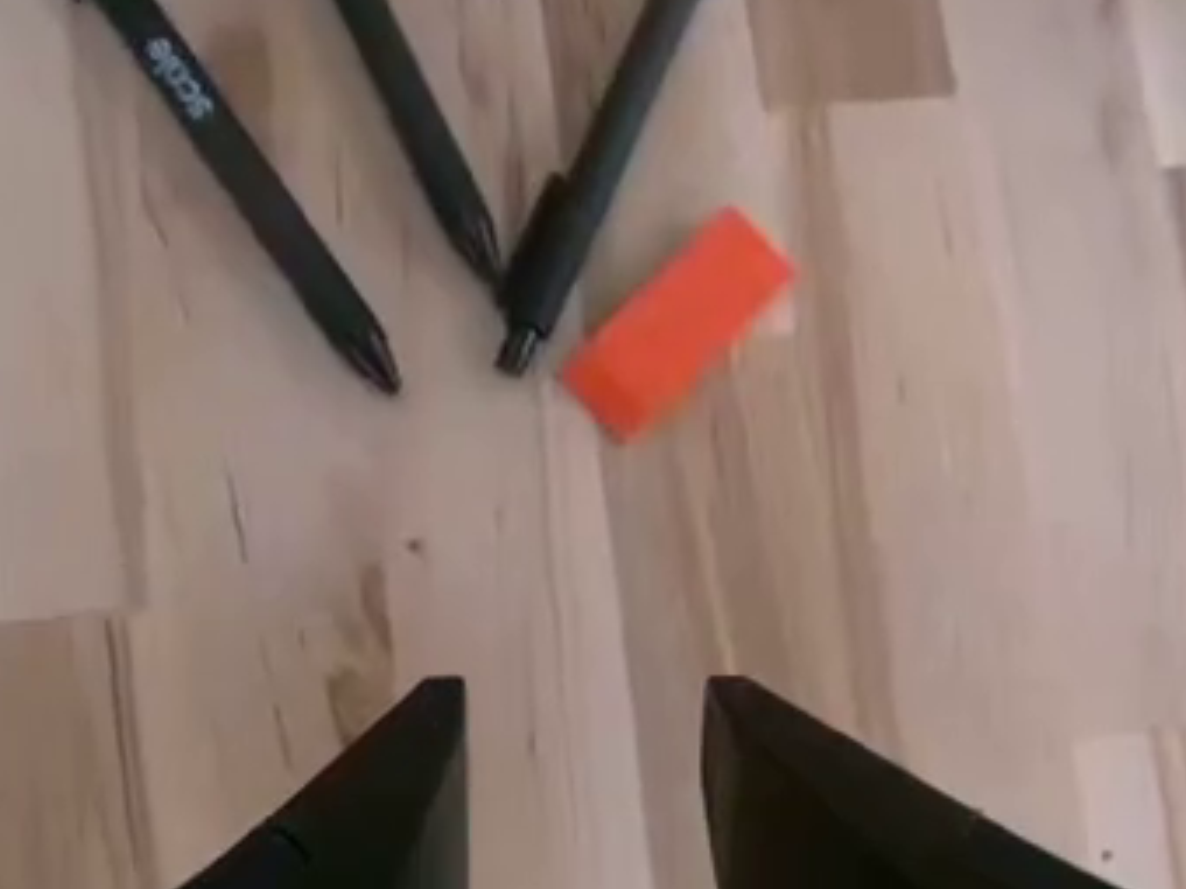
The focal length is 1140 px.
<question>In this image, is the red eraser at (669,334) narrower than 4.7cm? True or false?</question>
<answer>True.</answer>
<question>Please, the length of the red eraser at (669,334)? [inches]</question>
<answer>It comes to about 2.0in.</answer>
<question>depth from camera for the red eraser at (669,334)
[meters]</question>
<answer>It's roughly 0.220m from the lens.</answer>
